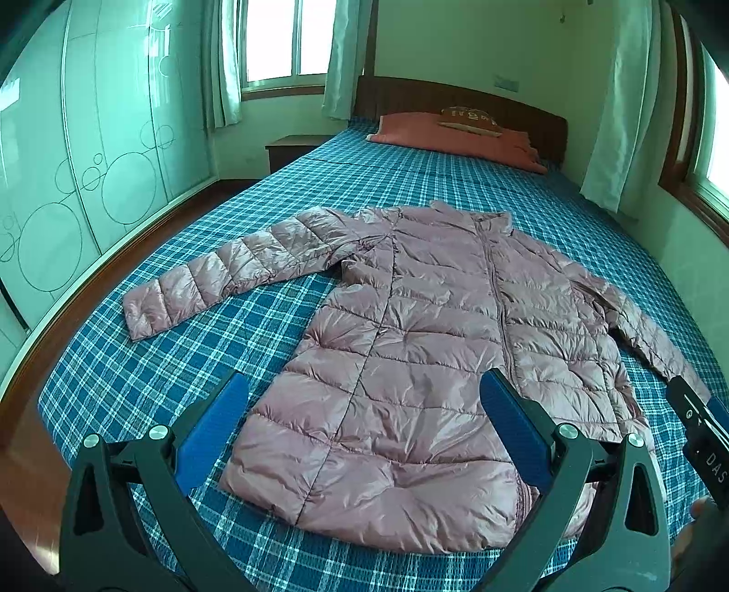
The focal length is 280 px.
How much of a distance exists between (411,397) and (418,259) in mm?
247

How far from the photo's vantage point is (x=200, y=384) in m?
0.306

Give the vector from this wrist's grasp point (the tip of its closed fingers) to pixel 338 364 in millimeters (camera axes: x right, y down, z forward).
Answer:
(-30, 41, 188)

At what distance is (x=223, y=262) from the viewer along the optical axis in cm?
47.0

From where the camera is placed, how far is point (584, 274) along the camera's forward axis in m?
0.483

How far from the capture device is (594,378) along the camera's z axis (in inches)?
12.01

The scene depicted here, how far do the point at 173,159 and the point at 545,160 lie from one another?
3.100m

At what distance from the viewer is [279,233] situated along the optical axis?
52.7cm

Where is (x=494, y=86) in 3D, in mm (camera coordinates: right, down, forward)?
(935, -1526, 1447)

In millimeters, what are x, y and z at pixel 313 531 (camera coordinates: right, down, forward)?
(-44, 200, 178)

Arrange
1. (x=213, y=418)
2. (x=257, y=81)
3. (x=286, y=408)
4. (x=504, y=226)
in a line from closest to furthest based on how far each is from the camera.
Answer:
(x=213, y=418), (x=286, y=408), (x=504, y=226), (x=257, y=81)

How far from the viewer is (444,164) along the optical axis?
1158 millimetres

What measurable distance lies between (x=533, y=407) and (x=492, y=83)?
7.402 feet

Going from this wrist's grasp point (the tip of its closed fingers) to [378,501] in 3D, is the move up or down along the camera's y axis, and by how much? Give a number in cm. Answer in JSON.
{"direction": "down", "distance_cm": 14.5}

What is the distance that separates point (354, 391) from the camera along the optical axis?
0.964ft

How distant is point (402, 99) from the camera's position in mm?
1685

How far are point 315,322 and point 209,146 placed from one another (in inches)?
116.62

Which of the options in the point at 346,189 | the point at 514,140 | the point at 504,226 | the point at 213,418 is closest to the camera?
the point at 213,418

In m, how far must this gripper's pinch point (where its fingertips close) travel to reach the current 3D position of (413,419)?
0.174

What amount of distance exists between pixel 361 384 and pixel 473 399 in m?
0.127

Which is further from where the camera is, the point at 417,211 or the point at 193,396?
the point at 417,211

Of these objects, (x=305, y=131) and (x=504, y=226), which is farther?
(x=305, y=131)

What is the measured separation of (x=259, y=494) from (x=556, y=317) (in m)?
0.470

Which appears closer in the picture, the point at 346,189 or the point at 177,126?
the point at 346,189

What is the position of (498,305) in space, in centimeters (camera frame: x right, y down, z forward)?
(21.0, 1.2, 41.1)

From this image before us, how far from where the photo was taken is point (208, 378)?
12.37 inches

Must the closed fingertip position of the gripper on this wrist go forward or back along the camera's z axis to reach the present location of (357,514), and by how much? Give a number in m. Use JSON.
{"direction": "forward", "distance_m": 0.059}
